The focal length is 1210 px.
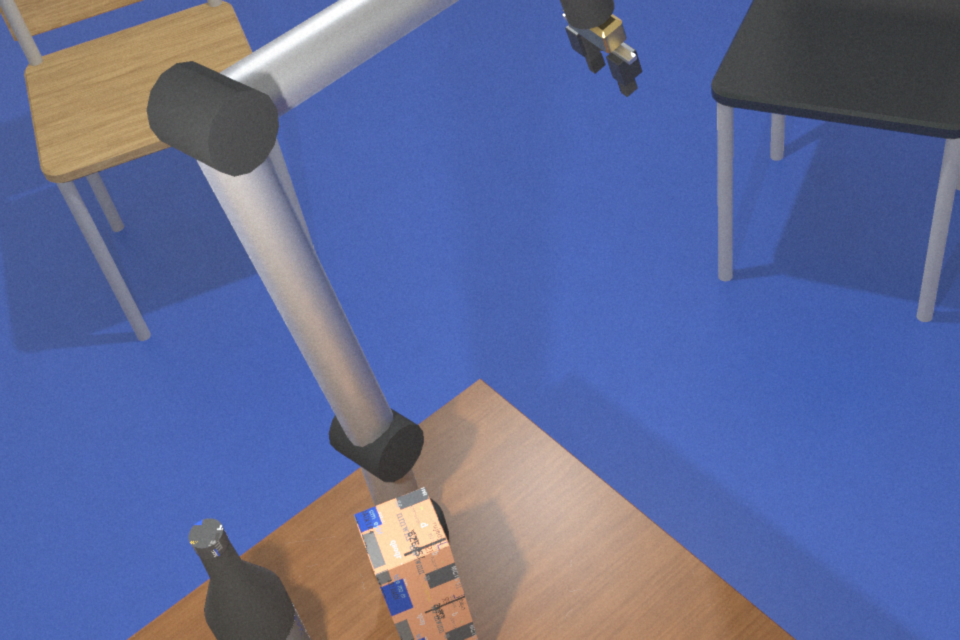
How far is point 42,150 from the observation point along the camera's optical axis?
224.0cm

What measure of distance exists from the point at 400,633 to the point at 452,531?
22.3 centimetres

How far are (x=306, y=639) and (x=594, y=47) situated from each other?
2.195ft

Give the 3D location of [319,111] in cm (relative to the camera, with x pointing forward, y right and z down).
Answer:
(298.2, -39.6, -51.4)

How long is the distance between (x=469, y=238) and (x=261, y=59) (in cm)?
170.1

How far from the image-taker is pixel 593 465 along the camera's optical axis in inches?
84.10

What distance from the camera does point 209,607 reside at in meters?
1.091

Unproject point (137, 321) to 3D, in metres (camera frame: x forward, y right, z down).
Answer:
(2.481, -0.702, 0.003)

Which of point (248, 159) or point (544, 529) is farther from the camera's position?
point (544, 529)

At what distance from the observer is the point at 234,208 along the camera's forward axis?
3.037ft

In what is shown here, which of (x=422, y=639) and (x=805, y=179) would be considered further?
(x=805, y=179)

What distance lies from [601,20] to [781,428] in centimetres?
114.3

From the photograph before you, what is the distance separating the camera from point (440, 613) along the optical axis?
114.7 cm

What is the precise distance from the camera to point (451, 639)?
1185 millimetres

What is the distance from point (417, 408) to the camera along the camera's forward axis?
2285 mm

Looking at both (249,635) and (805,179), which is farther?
(805,179)

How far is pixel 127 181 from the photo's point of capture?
290.3 centimetres
